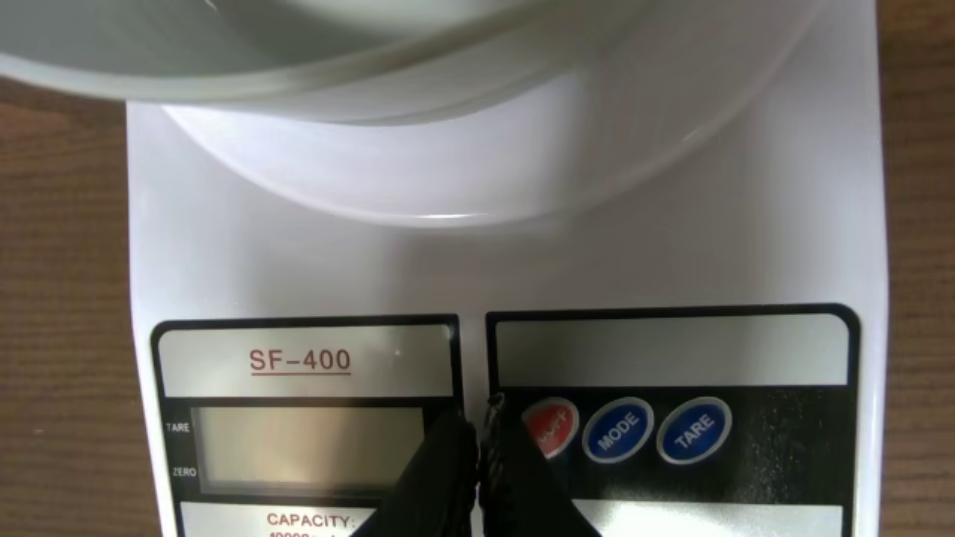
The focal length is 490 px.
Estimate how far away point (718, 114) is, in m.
0.084
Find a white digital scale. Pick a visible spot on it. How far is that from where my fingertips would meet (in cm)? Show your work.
Where the fingertips would meet: at (476, 440), depth: about 9.5 cm
White digital scale: at (667, 315), depth: about 9.1 cm
Ahead = object depth - fingertip depth = 9.1 - 9.5 = -0.4 cm
Right of the fingertips: about 3.6 cm
Down from the fingertips: about -2.5 cm
Straight-line distance = sqrt(ahead^2 + right^2 + down^2) = sqrt((-0.4)^2 + 3.6^2 + (-2.5)^2) = 4.4 cm
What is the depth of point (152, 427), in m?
0.108
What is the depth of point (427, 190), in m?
0.091
